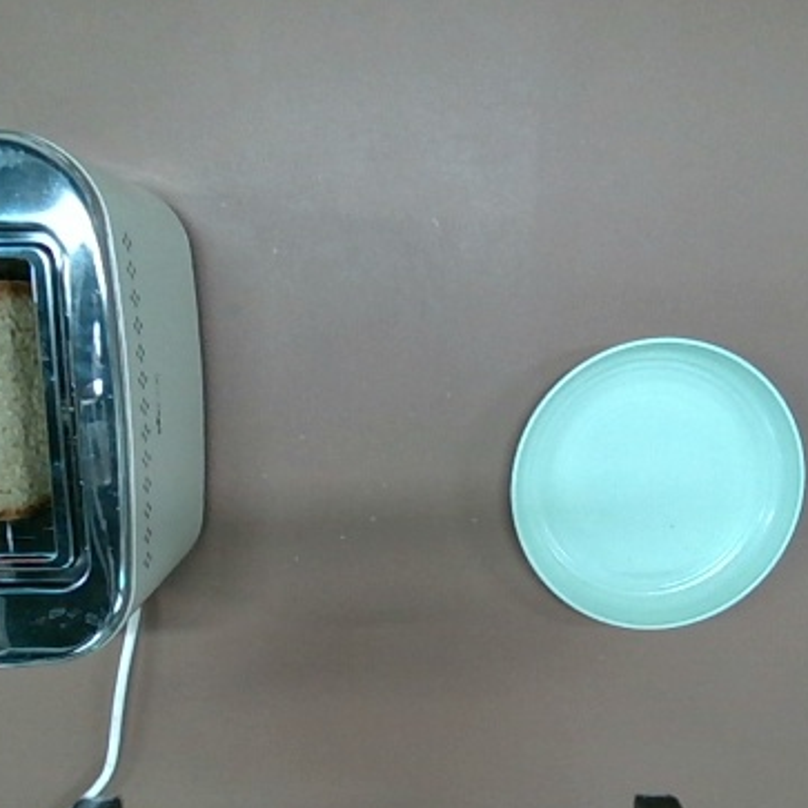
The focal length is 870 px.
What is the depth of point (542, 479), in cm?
58.2
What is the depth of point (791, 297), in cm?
57.4
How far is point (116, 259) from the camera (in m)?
0.392
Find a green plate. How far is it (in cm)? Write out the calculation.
Position in the image: (659, 466)
Edges: (513, 484), (804, 484)
Span in the image = 804 - 513 = 291 px
Physical span ≈ 19.8 cm
Distance from the camera = focal length × physical span / span in the image = 870 × 19.8 / 291 = 59.2 cm
